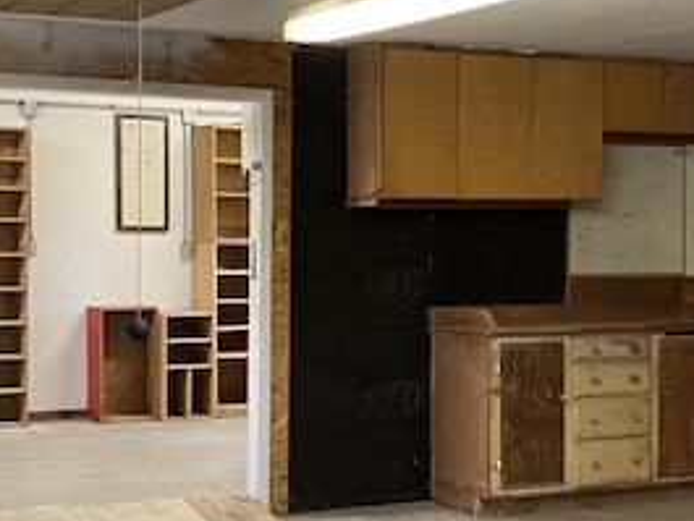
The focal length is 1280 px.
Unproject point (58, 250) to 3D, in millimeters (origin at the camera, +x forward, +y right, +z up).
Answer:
(9304, -2121, 77)

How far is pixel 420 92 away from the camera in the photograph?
6107 millimetres

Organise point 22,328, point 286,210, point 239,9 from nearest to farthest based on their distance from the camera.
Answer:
1. point 239,9
2. point 286,210
3. point 22,328

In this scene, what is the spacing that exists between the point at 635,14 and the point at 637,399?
213 centimetres

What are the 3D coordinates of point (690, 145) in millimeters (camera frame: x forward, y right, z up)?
(7170, 1875, 629)

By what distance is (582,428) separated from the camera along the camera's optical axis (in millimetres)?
6343

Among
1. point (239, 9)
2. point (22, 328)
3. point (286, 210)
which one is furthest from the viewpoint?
point (22, 328)

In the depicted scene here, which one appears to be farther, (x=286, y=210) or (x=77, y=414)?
(x=77, y=414)

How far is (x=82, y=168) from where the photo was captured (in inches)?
371

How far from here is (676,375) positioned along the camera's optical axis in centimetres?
664

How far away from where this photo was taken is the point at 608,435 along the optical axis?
643 centimetres

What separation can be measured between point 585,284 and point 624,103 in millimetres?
975

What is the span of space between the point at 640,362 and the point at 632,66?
4.95 ft

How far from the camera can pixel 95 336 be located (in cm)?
924

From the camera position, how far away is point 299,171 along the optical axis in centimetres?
616

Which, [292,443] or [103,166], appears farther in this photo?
[103,166]

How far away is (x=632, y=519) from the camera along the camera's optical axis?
20.4ft

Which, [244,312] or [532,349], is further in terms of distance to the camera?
[244,312]

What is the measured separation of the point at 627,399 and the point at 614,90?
1.56m

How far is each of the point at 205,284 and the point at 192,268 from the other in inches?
8.7

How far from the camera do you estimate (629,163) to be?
7.10 metres

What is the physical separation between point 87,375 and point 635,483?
4429 mm

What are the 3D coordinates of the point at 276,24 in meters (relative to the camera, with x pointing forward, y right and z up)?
(5.62, -0.31, 1.03)
